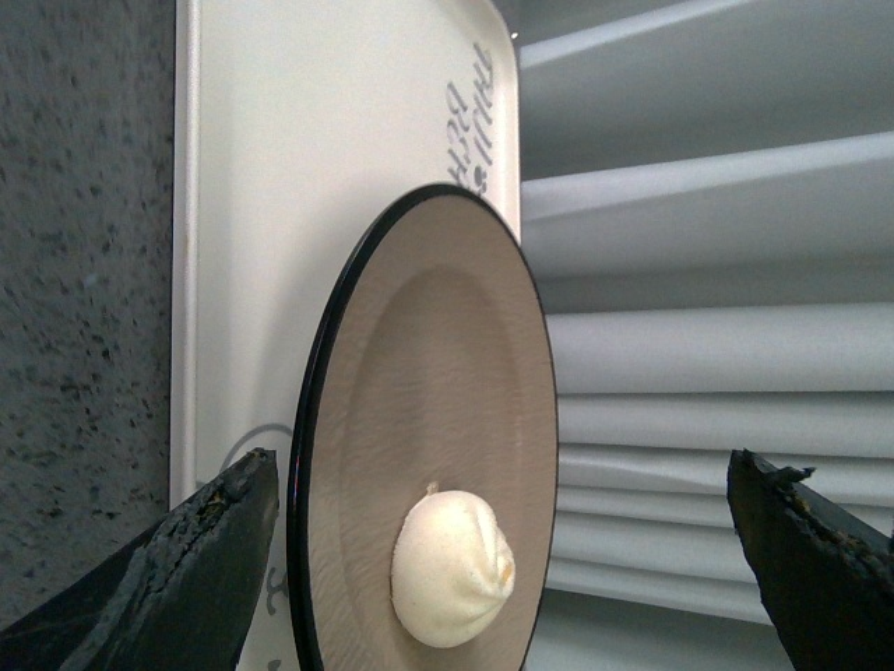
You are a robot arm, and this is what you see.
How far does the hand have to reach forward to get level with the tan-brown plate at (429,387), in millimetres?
128
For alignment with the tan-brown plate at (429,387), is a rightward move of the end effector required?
no
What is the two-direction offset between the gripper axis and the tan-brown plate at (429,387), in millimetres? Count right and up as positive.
(-16, -72)
